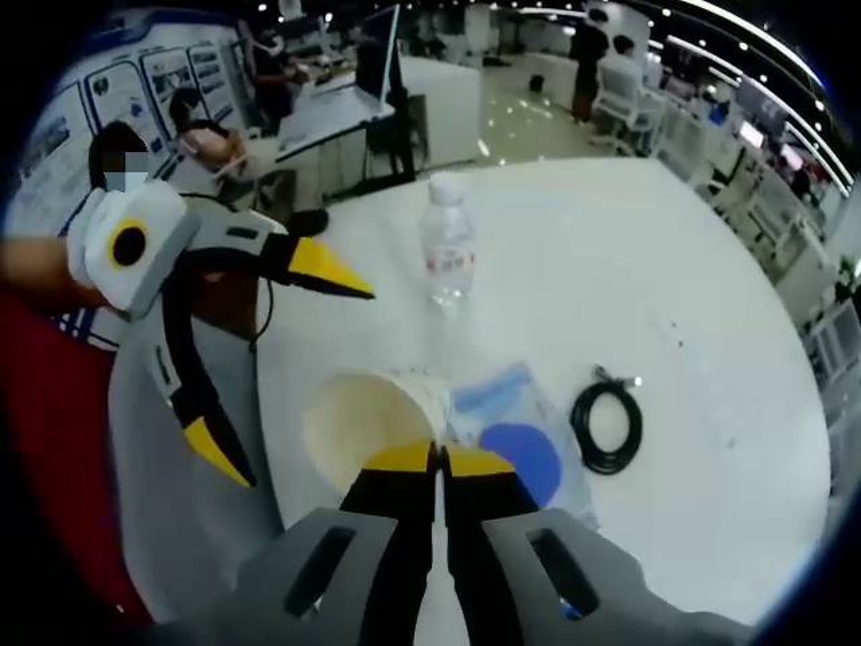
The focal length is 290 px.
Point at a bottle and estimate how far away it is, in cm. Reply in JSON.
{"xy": [447, 225], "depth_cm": 27.2}
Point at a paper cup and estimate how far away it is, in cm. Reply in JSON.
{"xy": [363, 413], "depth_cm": 13.0}
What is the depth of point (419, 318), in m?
0.372
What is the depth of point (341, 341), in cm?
36.0
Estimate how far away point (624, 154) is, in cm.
214.5
